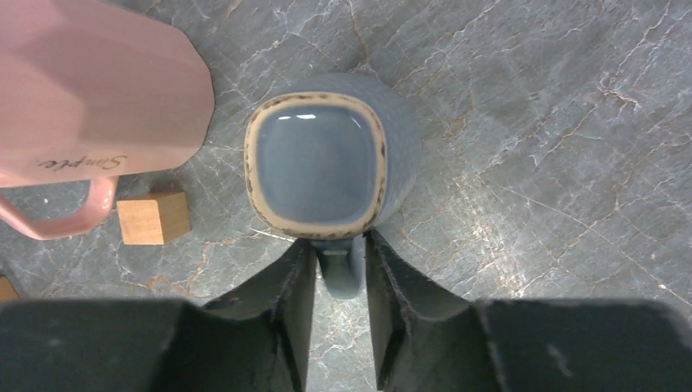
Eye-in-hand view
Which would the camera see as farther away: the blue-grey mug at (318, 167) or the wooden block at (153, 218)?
wooden block

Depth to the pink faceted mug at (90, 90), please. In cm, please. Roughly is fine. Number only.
12

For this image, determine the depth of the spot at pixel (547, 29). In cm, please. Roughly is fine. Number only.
16

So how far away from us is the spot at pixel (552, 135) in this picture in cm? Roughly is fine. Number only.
17

